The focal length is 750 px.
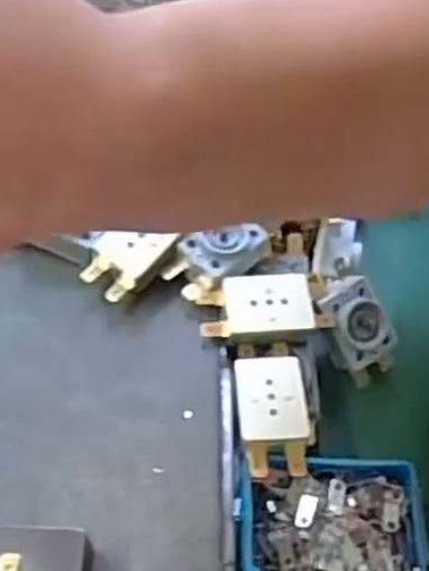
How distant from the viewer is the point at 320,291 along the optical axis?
34.9cm

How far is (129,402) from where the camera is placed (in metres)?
0.322

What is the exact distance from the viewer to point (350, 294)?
13.74 inches

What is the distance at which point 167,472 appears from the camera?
0.999 ft

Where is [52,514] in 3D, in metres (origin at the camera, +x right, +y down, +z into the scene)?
(-0.063, 0.089, 0.295)

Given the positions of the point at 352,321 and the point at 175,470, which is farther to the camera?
the point at 352,321

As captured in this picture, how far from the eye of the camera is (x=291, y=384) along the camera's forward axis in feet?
1.050

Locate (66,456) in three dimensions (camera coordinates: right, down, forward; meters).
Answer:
(-0.061, 0.070, 0.308)

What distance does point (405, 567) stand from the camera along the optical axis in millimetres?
300

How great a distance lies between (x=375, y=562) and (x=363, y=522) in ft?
0.049

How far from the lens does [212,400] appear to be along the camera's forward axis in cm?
32.4

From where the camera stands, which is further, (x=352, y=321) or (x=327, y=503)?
(x=352, y=321)

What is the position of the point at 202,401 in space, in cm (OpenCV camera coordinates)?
(-0.5, 4.9, 32.3)

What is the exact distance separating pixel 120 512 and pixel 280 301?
4.42 inches

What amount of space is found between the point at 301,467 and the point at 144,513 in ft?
0.216

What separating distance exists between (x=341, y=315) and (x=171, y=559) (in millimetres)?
130

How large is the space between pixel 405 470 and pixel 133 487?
0.110 meters

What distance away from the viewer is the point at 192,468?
307 mm

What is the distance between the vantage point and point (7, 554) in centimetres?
26.1

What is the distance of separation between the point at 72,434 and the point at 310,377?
10.9 centimetres
